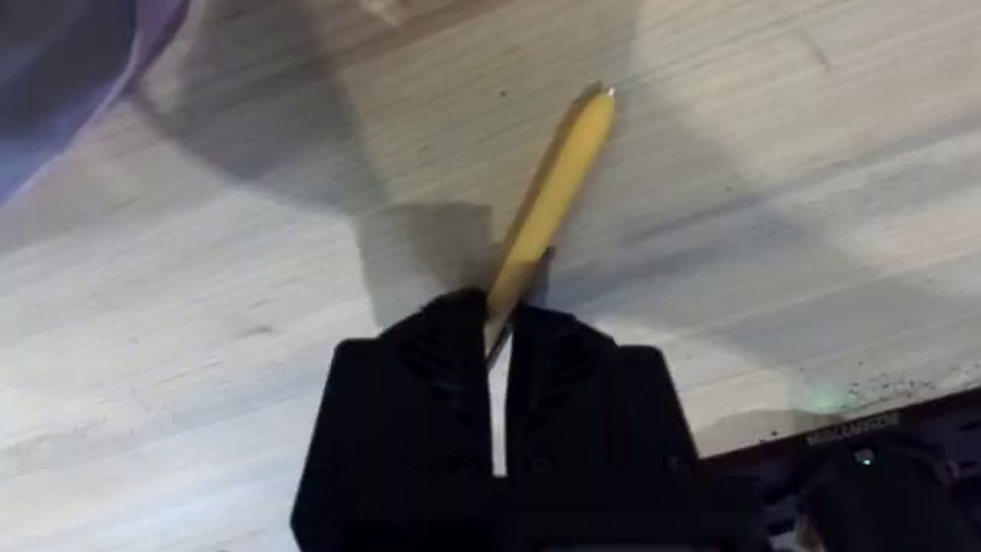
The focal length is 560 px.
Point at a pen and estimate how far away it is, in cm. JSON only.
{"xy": [549, 193], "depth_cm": 17.3}
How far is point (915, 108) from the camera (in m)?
0.17
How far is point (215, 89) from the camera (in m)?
0.15
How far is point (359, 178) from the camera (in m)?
0.17
